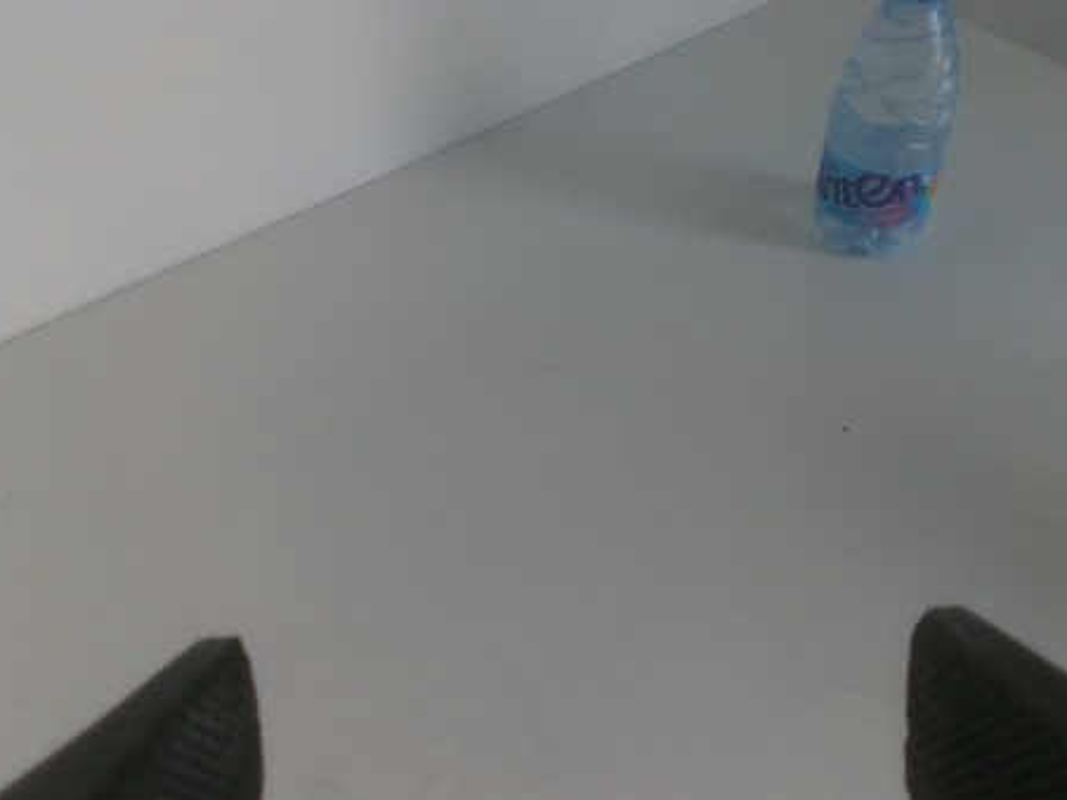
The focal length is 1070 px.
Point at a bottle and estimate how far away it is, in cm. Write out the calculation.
Pixel: (888, 142)
Edges: (830, 114), (950, 138)
Size in the image = √((950 - 830)² + (138 - 114)²) = 122 px
Physical size ≈ 6.3 cm
Distance = focal length · physical size / size in the image = 1070 · 6.3 / 122 = 55.3 cm
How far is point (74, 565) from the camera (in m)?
0.493
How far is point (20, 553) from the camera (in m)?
0.501
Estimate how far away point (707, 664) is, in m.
0.440
